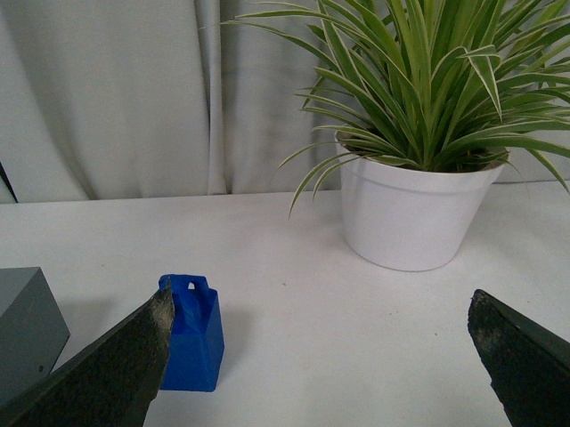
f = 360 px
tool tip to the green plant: 29.6 centimetres.
